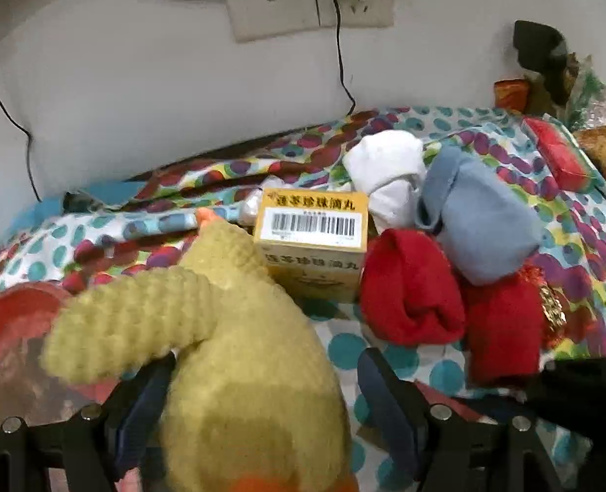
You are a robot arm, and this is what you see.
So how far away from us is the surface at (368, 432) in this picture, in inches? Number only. 6
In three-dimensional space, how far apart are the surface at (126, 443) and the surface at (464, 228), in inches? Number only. 7
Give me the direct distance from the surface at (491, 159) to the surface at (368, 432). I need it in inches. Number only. 12
